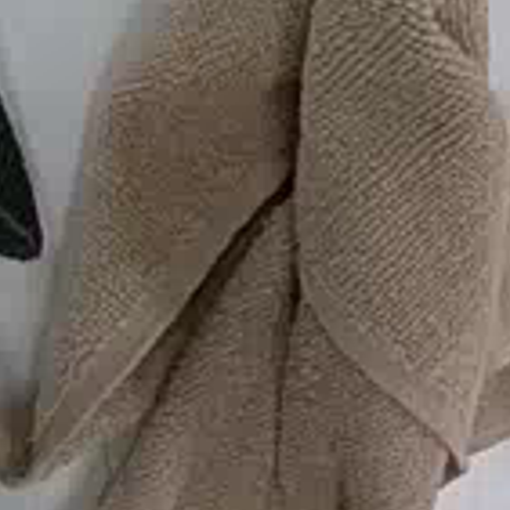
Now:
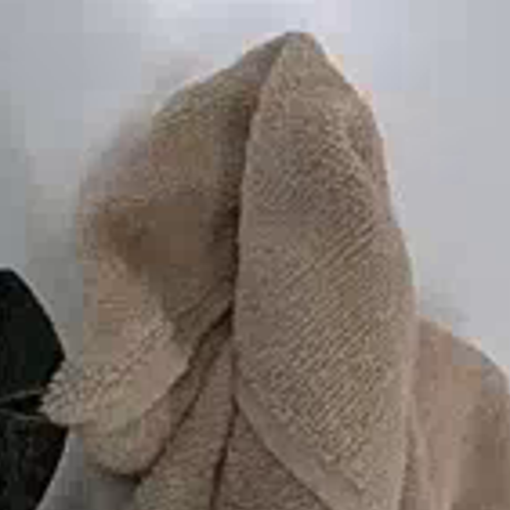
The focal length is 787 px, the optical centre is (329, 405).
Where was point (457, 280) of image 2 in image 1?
out of view
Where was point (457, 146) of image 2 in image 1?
out of view
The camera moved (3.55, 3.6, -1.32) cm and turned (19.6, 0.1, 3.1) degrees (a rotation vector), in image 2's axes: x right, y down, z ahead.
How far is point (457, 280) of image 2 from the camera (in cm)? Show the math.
Same point in image 1: out of view, so can't triangulate
Estimated depth ≈ 35.5 cm
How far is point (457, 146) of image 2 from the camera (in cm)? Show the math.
Same point in image 1: out of view, so can't triangulate
Estimated depth ≈ 34.9 cm
